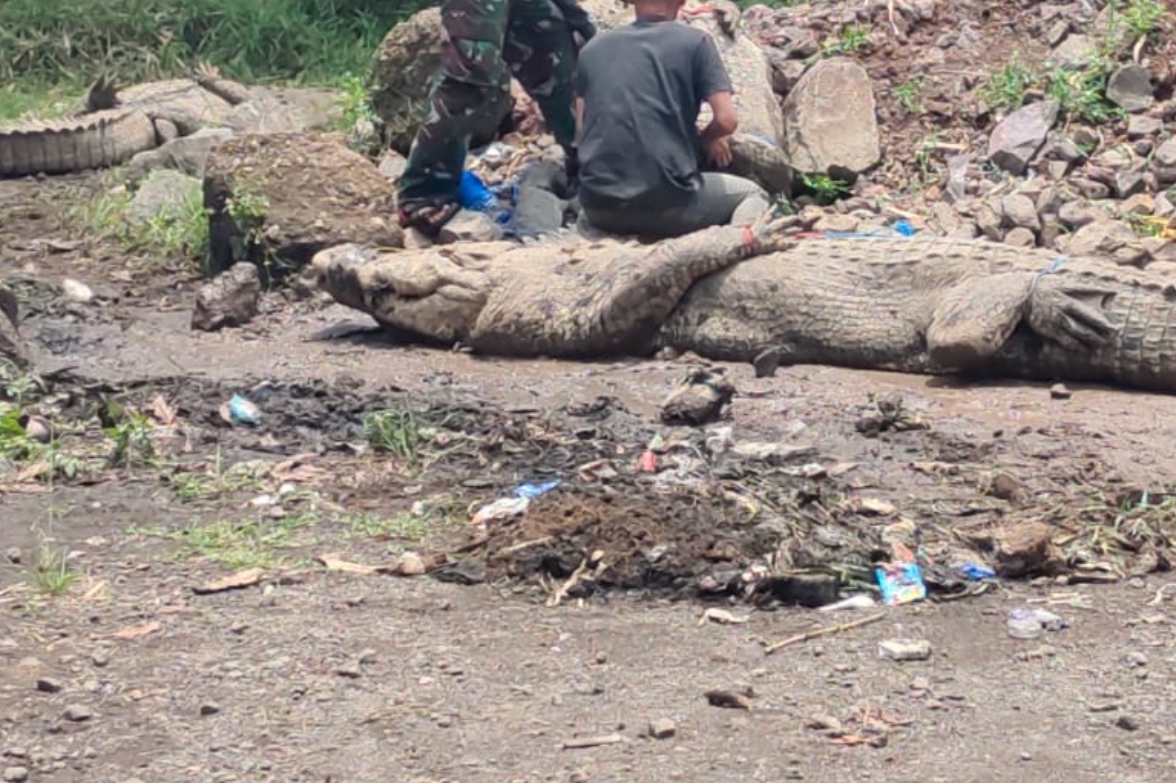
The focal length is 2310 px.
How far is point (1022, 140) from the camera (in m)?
9.04
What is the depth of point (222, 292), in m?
7.74
